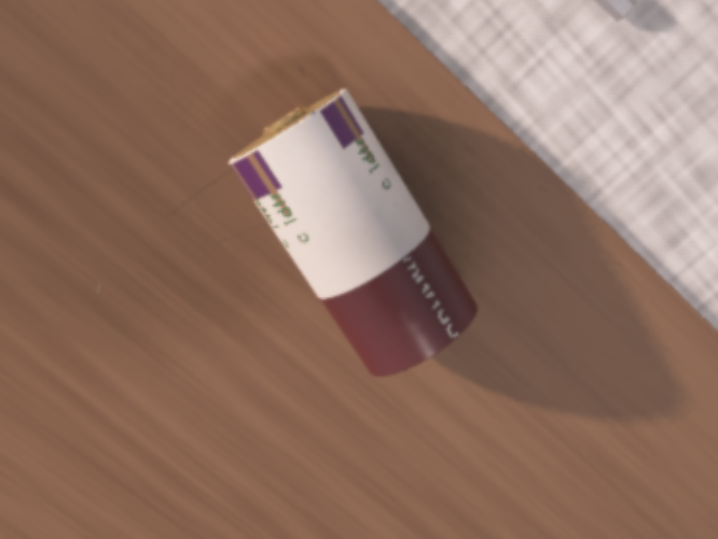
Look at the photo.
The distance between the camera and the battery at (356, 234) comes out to 177 millimetres.
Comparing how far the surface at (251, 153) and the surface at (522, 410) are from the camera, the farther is the surface at (522, 410).
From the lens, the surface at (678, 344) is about 205 millimetres away.
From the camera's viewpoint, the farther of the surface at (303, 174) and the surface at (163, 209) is the surface at (163, 209).
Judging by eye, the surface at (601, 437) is 213 millimetres from the camera.
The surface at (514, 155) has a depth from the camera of 196 millimetres.
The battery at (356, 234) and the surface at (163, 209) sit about 49 millimetres from each other.
